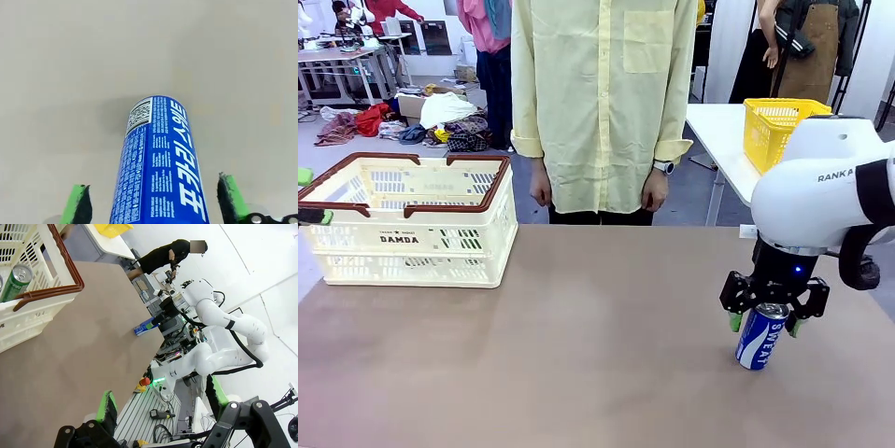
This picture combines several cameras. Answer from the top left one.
- the can at <160, 155> distance from viewpoint: 13 cm
- larger camera distance the spot at <195, 21> or the spot at <95, 85>: The spot at <95, 85>
- the spot at <259, 185> distance to camera: 25 cm
- depth reading for the spot at <117, 105>: 21 cm
